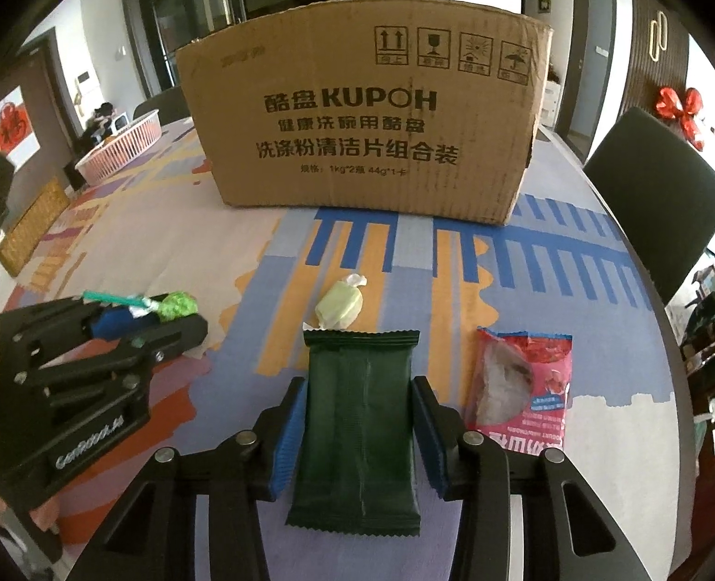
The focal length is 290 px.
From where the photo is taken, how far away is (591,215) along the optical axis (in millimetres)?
201

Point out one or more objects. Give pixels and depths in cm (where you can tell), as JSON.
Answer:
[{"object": "dark green packet", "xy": [357, 423], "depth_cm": 10.4}, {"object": "white slatted basket", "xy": [123, 148]}]

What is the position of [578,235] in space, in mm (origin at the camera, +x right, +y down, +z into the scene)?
(185, -50, 184)

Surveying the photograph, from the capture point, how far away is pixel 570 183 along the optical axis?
23.7cm

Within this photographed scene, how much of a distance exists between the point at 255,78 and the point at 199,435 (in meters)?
0.20

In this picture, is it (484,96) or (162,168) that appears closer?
(484,96)

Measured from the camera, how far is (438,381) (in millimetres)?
127

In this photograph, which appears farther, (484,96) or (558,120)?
(558,120)

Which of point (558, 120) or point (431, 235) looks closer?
point (431, 235)

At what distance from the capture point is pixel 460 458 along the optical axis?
0.215 ft

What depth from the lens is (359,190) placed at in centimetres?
19.1

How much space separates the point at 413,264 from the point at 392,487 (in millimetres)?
126

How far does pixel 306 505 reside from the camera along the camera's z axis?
0.280ft

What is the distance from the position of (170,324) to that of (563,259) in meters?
0.25

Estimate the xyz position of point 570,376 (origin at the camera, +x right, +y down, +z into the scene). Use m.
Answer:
(0.103, 0.040, 0.105)

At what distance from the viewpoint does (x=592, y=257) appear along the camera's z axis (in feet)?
0.55

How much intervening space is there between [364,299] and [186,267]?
14.0 centimetres

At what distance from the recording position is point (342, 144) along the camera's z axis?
0.16 meters
